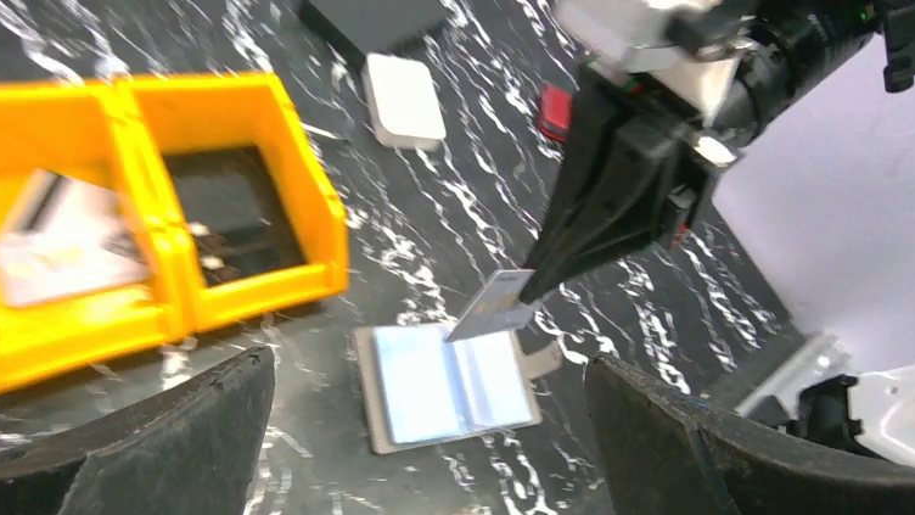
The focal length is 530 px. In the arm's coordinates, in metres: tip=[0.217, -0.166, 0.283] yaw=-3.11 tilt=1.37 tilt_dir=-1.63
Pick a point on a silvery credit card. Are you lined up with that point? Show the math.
Silvery credit card: pixel (497, 313)
Going straight down, the gripper lands at: (277, 482)
Offset right in the image ~ 0.093 m
Offset up in the image ~ 0.082 m
Image right, in the arm's axes = (cos(yaw), sin(yaw)) = (cos(-3.11), sin(-3.11)) = (-1.000, -0.032)
Image up, in the arm's axes = (-sin(yaw), cos(yaw)) = (0.032, -1.000)
Move = offset right * image right + offset up * image up = 0.093 * (-1.000, -0.032) + 0.082 * (0.032, -1.000) = (-0.090, -0.085) m
Goal = tip + move = (0.217, -0.166) + (-0.090, -0.085) = (0.127, -0.251) m
Distance to move = sqrt((-0.090)**2 + (-0.085)**2) = 0.124 m
Lined up (within 0.02 m)? 0.124 >= 0.02, so no
